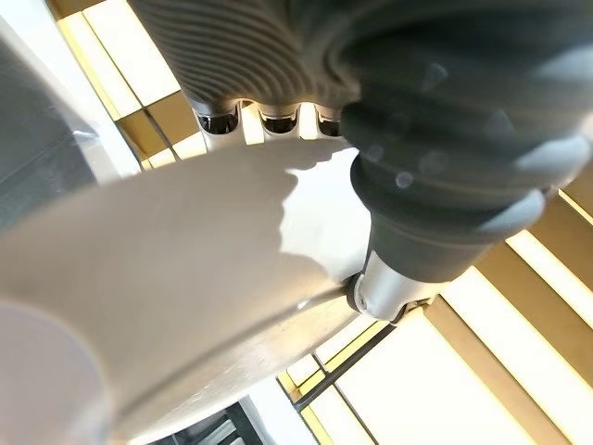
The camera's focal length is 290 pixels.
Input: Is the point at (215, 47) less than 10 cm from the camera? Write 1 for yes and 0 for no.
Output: 1
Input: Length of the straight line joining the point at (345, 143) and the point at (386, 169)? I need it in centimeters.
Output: around 5.5 cm
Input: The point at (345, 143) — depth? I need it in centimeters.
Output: around 11.2 cm
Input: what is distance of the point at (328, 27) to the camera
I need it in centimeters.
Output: around 5.1 cm
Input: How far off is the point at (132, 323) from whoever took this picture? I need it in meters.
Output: around 0.084 m
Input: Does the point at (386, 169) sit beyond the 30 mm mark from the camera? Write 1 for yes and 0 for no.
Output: 1
